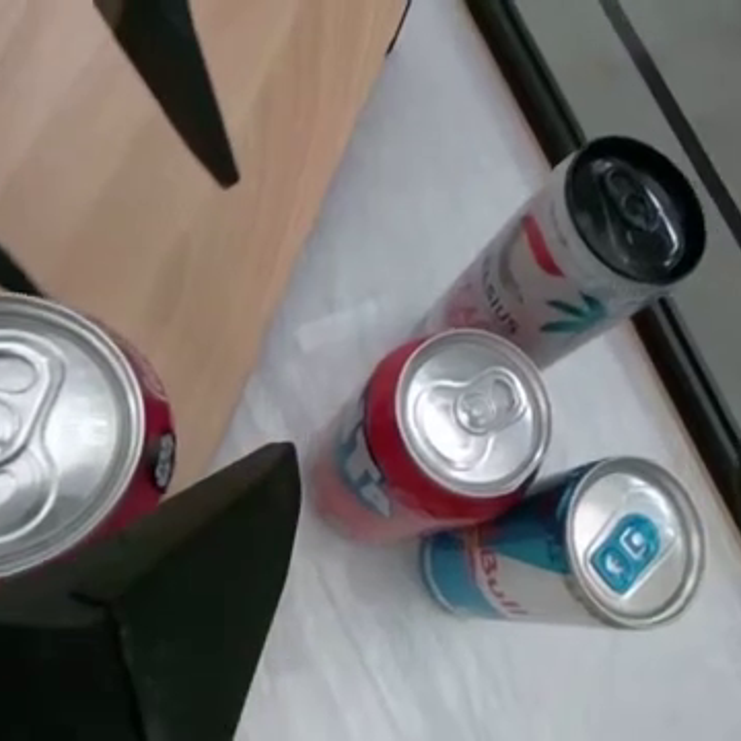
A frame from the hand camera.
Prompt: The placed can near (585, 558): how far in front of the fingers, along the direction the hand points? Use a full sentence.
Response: The along-axis distance from the fingertips to the placed can near (585, 558) works out to 7.0 cm.

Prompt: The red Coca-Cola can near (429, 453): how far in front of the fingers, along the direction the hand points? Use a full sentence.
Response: The along-axis distance from the fingertips to the red Coca-Cola can near (429, 453) works out to 8.4 cm.

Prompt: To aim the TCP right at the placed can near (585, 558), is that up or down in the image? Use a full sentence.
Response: Per the wrist feed, pointing the jaws at the placed can near (585, 558) needs a move down.

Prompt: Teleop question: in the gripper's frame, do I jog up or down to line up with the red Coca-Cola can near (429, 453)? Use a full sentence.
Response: In the gripper's frame, the vertical direction toward the red Coca-Cola can near (429, 453) is down.

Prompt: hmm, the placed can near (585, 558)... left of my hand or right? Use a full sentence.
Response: The side of the gripper that the placed can near (585, 558) is on is the right.

